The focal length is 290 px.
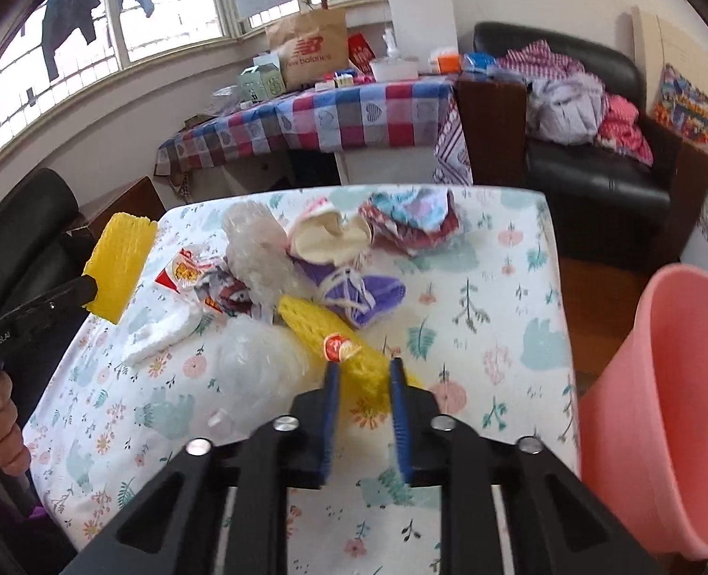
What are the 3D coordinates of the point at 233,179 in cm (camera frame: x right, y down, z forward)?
(-51.9, -46.4, 111.5)

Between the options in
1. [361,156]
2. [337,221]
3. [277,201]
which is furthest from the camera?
[361,156]

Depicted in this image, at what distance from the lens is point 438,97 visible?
24.99 inches

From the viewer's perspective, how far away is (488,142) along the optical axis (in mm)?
633

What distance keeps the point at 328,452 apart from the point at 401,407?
0.028 metres

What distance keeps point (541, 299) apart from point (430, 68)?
1124 millimetres

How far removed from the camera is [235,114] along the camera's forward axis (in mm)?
899

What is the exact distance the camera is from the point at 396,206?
235mm

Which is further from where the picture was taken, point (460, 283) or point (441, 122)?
point (441, 122)

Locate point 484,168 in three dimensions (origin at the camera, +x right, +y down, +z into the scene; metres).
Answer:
(0.352, -0.326, 0.686)

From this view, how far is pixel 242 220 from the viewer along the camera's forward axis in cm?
17.5

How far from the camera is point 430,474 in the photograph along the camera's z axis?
0.061 metres

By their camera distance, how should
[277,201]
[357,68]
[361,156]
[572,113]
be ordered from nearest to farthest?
[277,201] → [572,113] → [361,156] → [357,68]

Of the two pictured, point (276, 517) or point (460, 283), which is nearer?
point (276, 517)

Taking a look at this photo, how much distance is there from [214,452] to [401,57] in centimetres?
111.6

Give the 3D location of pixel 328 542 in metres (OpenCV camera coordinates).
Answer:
(-0.014, 0.122, 0.099)

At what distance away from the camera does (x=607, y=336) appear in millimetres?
573

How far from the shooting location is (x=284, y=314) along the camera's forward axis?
150 mm

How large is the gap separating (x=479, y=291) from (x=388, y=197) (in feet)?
0.371

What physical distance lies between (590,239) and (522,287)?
2.668 feet

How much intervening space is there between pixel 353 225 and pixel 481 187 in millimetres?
157

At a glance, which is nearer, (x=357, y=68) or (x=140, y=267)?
(x=140, y=267)

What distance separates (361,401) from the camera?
153 mm
